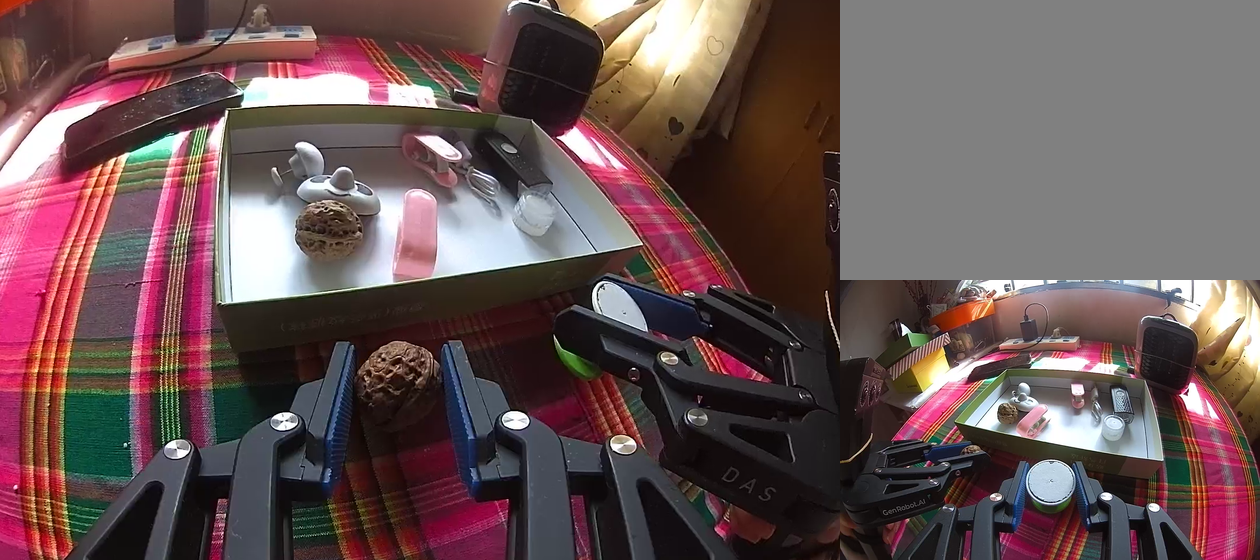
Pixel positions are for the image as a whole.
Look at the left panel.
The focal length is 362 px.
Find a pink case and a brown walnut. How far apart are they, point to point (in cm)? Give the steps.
Pink case: pixel (416, 234), depth ~ 17.1 cm
Brown walnut: pixel (398, 393), depth ~ 10.4 cm
Gap across the image ~ 5.3 cm
Depth gap = 17.1 - 10.4 = 6.7 cm
Straight-line distance = sqrt(gap across the image**2 + depth gap**2) = sqrt(5.3**2 + 6.7**2) = 8.5 cm
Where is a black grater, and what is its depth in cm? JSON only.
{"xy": [512, 161], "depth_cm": 24.5}
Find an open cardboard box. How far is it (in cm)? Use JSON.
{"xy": [338, 326], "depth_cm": 14.4}
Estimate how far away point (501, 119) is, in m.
0.269
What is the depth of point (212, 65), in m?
0.326
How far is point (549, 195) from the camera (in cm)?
26.7
